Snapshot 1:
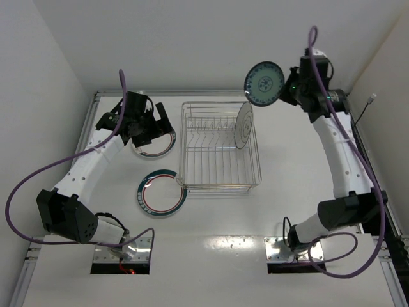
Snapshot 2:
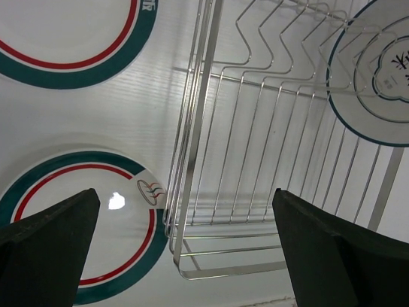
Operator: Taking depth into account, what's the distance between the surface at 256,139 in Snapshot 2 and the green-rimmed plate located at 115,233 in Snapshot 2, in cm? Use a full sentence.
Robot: The vector from the surface at 256,139 in Snapshot 2 to the green-rimmed plate located at 115,233 in Snapshot 2 has a length of 23.1 centimeters.
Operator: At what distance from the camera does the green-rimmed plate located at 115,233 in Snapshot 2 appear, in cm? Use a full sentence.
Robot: The z-distance from the camera to the green-rimmed plate located at 115,233 in Snapshot 2 is 36.6 centimeters.
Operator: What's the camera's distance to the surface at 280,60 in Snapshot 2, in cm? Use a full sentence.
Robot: The camera is separated from the surface at 280,60 in Snapshot 2 by 40.9 centimeters.
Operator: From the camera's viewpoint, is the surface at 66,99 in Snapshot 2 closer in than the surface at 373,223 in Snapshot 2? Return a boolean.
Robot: true
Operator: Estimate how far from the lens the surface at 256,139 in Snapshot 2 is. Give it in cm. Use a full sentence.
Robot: The z-distance from the camera to the surface at 256,139 in Snapshot 2 is 42.7 centimeters.
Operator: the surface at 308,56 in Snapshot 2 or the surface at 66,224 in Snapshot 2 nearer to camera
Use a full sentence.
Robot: For the surface at 308,56 in Snapshot 2 versus the surface at 66,224 in Snapshot 2, closer to the camera is the surface at 66,224 in Snapshot 2.
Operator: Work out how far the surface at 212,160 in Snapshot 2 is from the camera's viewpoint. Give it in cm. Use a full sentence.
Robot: Seen from the camera, the surface at 212,160 in Snapshot 2 lies at a depth of 40.5 centimeters.
